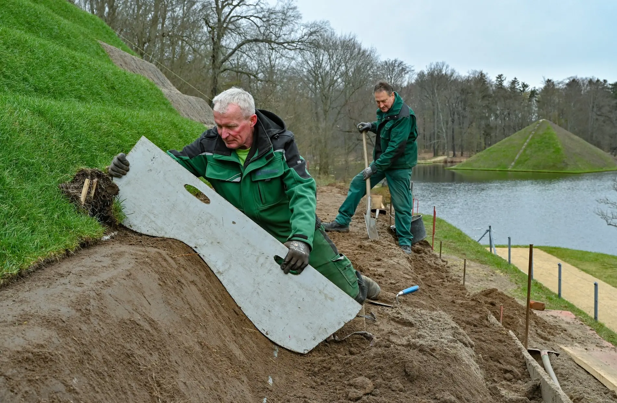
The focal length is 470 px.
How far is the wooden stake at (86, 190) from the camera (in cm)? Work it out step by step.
Edges: (88, 178), (81, 204)
True size ≈ 20.2 cm
Size in the image = √((88 - 81)² + (204 - 178)²) = 27 px
Distance from the camera = focal length · true size / size in the image = 470 · 20.2 / 27 = 351.6 cm
